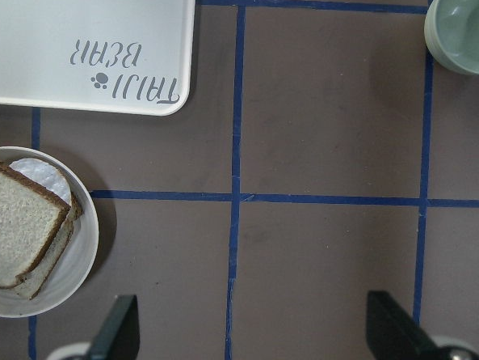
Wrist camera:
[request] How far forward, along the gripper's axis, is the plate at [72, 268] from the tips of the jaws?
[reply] About 0.287 meters.
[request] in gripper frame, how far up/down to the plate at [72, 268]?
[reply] 0.100 meters down.
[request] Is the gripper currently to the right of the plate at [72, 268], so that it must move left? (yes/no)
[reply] Yes.
